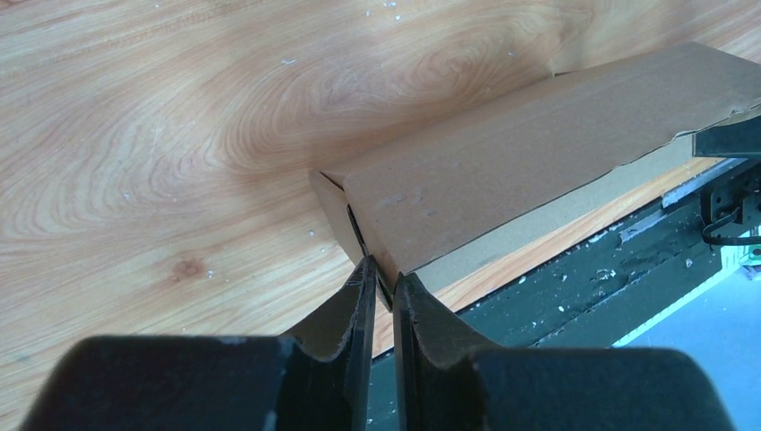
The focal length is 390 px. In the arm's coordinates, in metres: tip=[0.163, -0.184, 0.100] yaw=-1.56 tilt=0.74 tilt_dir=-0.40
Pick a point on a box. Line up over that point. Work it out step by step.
Box: pixel (448, 197)
Spot straight below the gripper: (333, 217)
Gap right in the picture ≈ 0.021 m
Gap up in the picture ≈ 0.027 m
Picture right, in the arm's axes = (cos(yaw), sin(yaw)) = (cos(-1.56), sin(-1.56)) = (0.011, -1.000)
Picture up, in the arm's axes = (-sin(yaw), cos(yaw)) = (1.000, 0.011)
Move = gap right × picture right + gap up × picture up = 0.021 × (0.011, -1.000) + 0.027 × (1.000, 0.011) = (0.027, -0.021) m
New position = tip + move = (0.163, -0.184) + (0.027, -0.021) = (0.190, -0.205) m
Length of the move = √(0.027² + (-0.021)²) = 0.034 m
Already lined up (within 0.02 m)? 0.034 ≥ 0.02, so no
